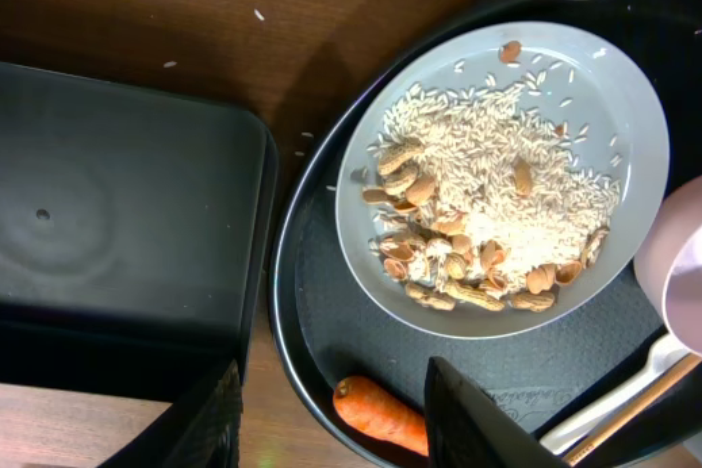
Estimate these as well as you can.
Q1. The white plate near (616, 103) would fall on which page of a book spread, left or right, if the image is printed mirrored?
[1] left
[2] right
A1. [1]

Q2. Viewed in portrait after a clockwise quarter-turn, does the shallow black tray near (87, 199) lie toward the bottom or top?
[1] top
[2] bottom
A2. [1]

